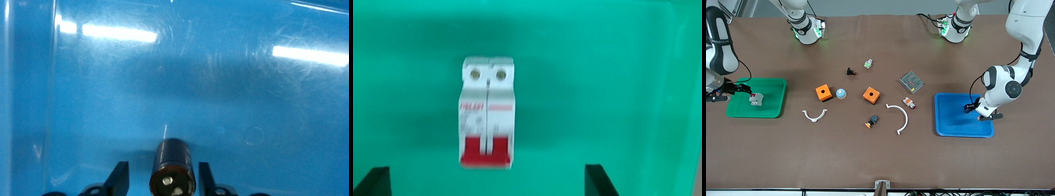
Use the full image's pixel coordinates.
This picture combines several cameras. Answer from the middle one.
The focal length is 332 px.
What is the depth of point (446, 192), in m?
0.288
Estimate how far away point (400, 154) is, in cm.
28.0
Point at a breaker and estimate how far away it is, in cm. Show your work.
Position in the image: (487, 112)
Opposite edges: (459, 112), (514, 112)
Apparent span = 514 - 459 = 55 px
Real span ≈ 3.5 cm
Distance from the camera = focal length * real span / apparent span = 332 * 3.5 / 55 = 21.1 cm
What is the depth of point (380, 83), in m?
0.268
